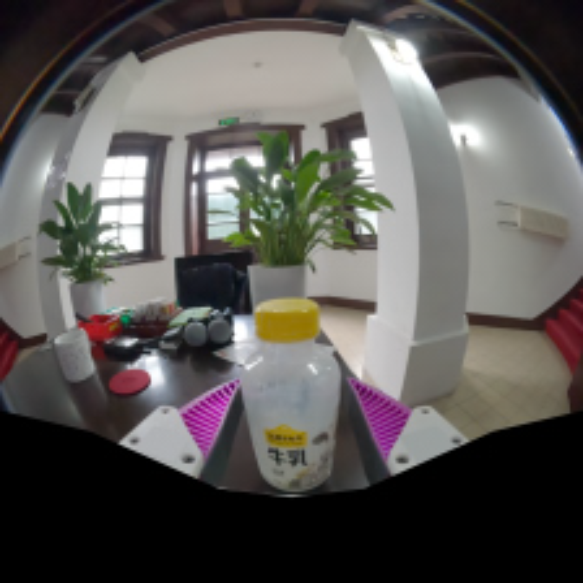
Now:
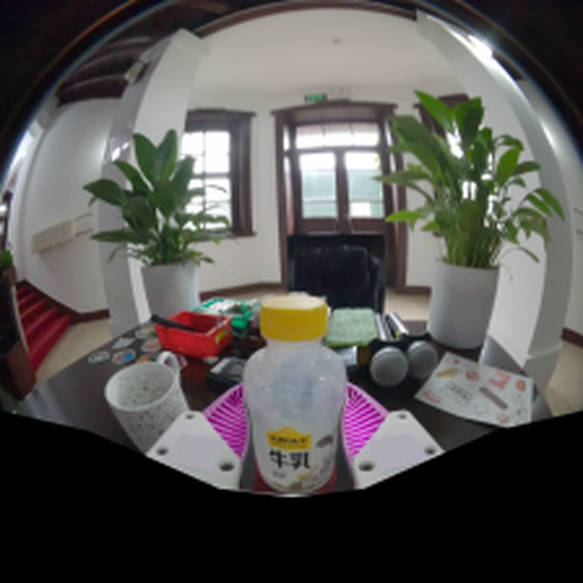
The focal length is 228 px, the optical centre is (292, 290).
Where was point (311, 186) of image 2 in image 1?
[215, 208]
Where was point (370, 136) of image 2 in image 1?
hidden
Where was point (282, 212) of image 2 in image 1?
[188, 234]
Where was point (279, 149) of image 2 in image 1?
[189, 173]
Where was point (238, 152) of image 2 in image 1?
[152, 176]
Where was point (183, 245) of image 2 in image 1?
[94, 268]
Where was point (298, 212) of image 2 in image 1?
[203, 234]
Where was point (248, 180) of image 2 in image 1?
[159, 204]
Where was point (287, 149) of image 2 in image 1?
[196, 173]
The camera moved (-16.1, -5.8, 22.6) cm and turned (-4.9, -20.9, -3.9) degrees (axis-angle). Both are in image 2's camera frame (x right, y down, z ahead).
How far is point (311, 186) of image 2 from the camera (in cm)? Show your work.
Same point in image 1: (215, 208)
Lens distortion: too large to triangulate
Depth by eye ≈ 328.9 cm
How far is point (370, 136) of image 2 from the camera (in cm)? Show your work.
Same point in image 1: hidden, so can't triangulate
Depth by eye ≈ 279.8 cm
